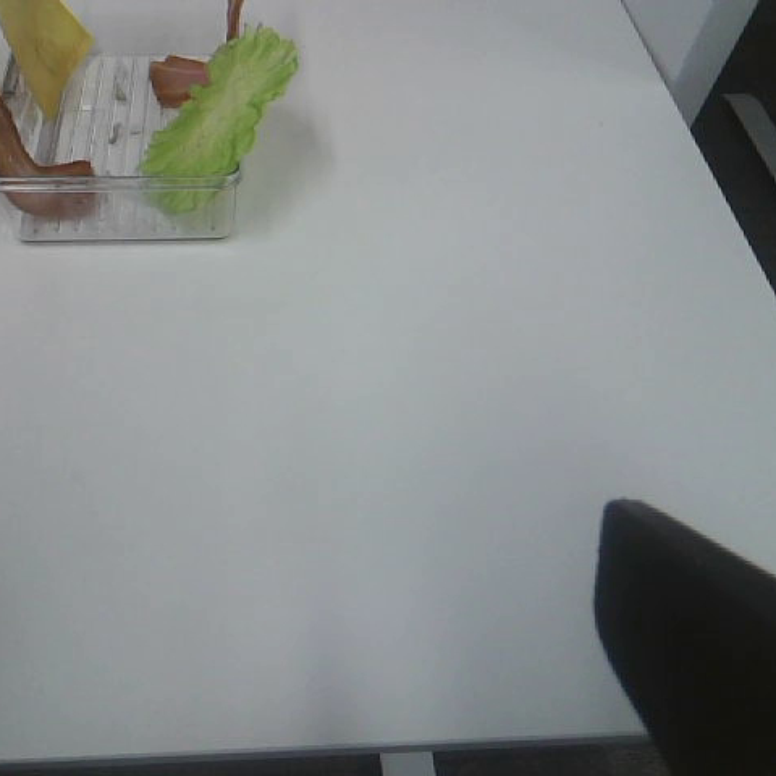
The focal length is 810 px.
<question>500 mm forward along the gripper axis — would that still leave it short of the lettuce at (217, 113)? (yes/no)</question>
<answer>No.</answer>
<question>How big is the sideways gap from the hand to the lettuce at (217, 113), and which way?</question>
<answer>1.0 in left.</answer>
